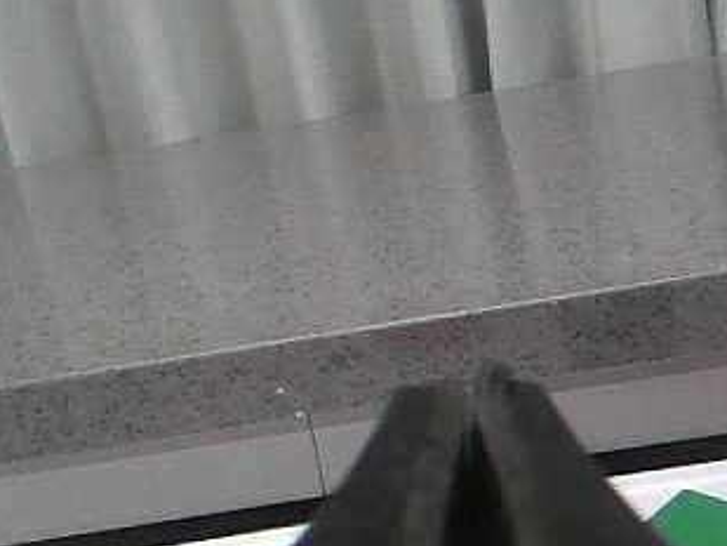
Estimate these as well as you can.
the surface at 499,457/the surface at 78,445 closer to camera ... the surface at 499,457
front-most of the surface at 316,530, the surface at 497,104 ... the surface at 316,530
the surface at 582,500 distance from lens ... 3.5 in
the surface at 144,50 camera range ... 44.9 in
